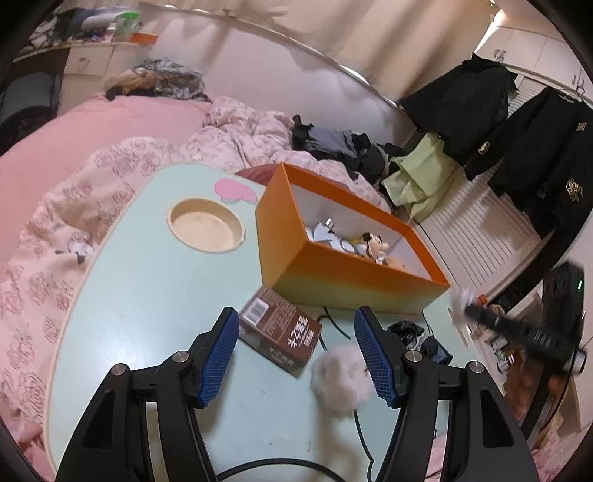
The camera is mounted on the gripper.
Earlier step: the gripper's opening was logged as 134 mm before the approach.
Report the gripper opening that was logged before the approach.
134 mm
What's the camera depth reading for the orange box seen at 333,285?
Its depth is about 18.4 centimetres.
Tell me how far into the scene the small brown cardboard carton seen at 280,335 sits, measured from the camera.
14.0 centimetres.
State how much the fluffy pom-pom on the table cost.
The photo can't show what the pom-pom cost.
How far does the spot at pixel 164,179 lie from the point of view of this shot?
It's 21.7 centimetres away.
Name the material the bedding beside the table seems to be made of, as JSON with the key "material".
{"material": "fabric"}
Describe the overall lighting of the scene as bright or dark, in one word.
Bright
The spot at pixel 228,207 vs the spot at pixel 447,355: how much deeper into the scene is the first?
Roughly 7.9 centimetres.
